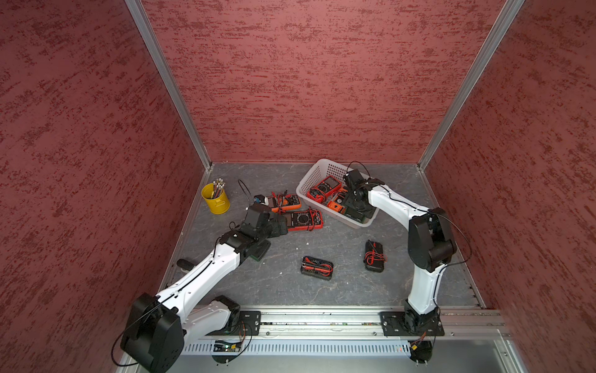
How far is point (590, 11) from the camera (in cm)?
54.0
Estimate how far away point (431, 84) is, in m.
0.927
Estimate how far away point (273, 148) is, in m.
1.192
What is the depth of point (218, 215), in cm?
102.5
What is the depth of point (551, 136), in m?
0.616
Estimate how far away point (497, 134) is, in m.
0.790
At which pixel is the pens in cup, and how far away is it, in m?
(218, 184), 0.912 m
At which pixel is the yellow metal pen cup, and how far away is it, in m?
(220, 205), 0.972 m
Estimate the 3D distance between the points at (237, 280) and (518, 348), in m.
0.954
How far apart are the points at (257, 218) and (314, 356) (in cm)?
48.4
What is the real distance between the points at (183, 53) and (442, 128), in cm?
114.4
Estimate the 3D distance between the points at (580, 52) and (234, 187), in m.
1.232
